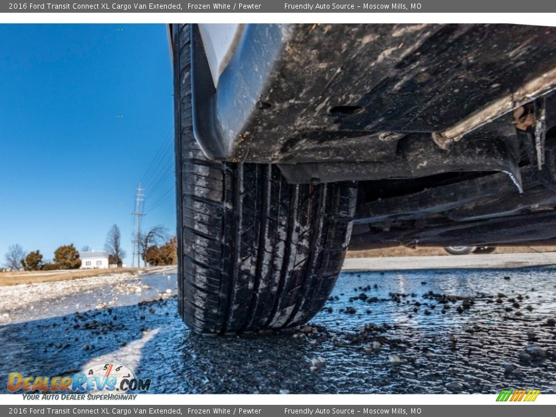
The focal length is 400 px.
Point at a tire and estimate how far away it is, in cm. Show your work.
Position in the image: (251, 233)
Endpoints: (172, 29), (293, 324)
Size in the image = sqrt((293 - 172)^2 + (324 - 29)^2) = 319 px
Physical size ≈ 42.0 cm
Distance = focal length * physical size / size in the image = 400 * 42.0 / 319 = 52.7 cm
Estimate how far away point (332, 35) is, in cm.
24.3
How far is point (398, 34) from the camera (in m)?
0.241
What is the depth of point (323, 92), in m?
0.271
